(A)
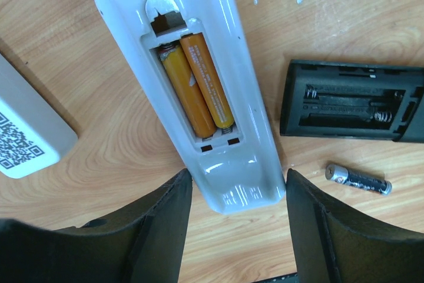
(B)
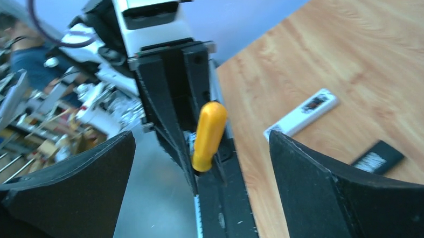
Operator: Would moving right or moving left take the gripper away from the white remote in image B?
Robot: left
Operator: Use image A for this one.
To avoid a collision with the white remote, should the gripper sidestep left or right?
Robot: right
